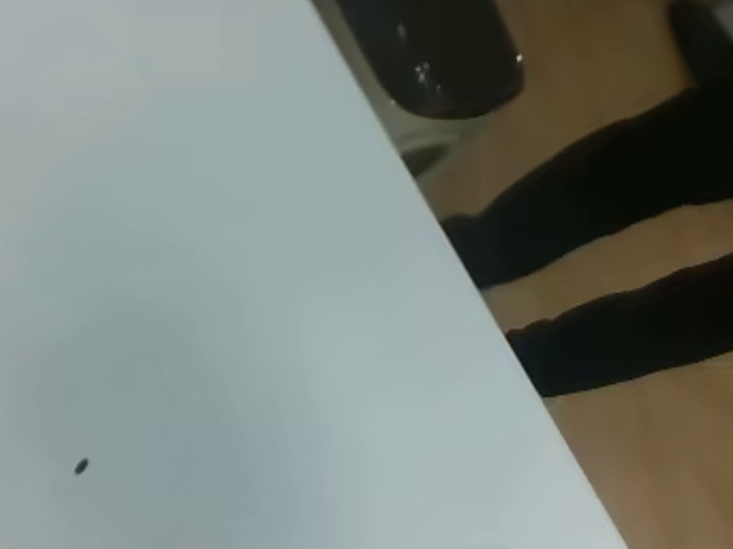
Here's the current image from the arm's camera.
[request] Which object lies further away from the lens, point [411, 315] or point [71, 208]?
a. point [71, 208]
b. point [411, 315]
[reply] b
[request] How far is point [7, 221] from me, looking through this camera?
a. 205mm
b. 304mm
c. 139mm
d. 450mm
[reply] d
[request] What distance is point [417, 287] from the camera at?
a. 1475mm
b. 645mm
c. 975mm
d. 2229mm
[reply] b
[request] Check whether point [336, 71] lies at a greater depth than point [248, 377].
a. No
b. Yes
[reply] b
